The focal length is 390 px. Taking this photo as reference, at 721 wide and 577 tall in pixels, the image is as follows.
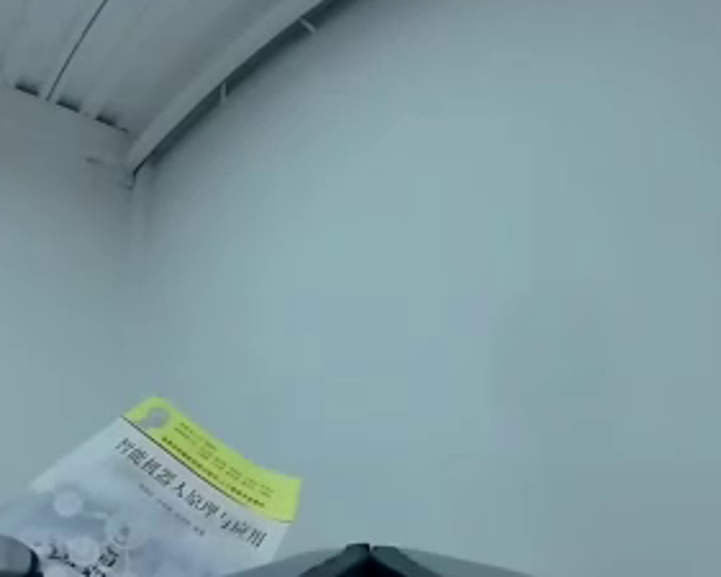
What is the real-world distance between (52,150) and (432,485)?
2.189m

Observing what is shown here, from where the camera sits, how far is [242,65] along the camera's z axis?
69.09 inches

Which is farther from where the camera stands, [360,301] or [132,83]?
[132,83]

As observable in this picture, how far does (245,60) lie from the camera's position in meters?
1.647

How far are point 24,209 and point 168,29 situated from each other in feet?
3.265

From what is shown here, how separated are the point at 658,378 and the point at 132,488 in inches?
32.62

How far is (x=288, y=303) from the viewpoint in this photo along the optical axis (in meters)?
1.222

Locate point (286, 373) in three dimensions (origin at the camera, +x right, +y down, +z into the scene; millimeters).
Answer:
(-229, 254, 1153)

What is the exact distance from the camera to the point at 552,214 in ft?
2.713

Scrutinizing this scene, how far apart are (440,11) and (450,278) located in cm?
96.7

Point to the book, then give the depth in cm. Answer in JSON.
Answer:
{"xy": [147, 501], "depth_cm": 24.1}

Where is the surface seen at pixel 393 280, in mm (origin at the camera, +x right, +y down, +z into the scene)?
(87, -22, 1024)

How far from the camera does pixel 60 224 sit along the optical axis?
1.559 meters

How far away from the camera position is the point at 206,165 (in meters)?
1.698

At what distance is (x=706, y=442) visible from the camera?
537 mm

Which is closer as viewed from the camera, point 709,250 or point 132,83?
point 709,250

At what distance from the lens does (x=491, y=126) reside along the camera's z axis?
3.190 ft
